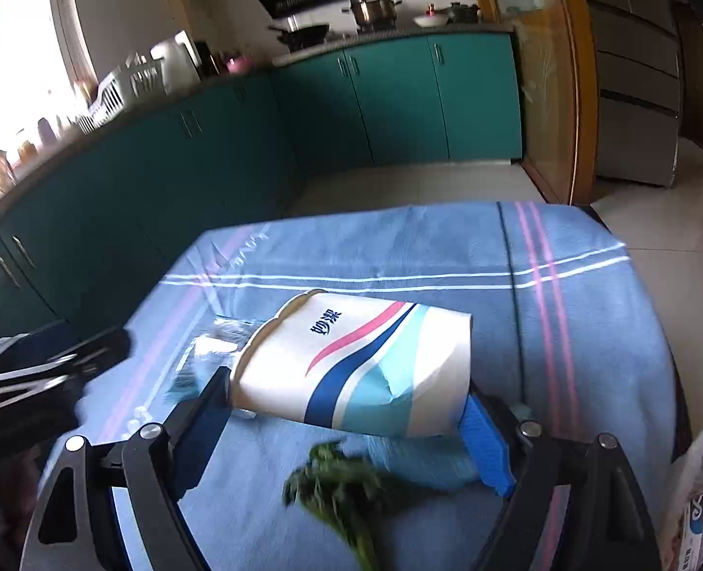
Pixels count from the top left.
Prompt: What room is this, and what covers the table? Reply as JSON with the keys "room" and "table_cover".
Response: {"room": "kitchen", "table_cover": "blue cloth with white and pink stripes"}

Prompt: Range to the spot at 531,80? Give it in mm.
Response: 952 mm

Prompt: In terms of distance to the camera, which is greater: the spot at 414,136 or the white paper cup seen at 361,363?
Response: The spot at 414,136

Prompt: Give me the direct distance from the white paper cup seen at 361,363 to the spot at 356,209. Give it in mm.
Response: 1349 mm

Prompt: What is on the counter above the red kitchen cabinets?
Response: The cabinets are green; pots and pans.

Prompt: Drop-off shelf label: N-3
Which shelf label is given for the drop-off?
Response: The drop-off shelf label is N-3.

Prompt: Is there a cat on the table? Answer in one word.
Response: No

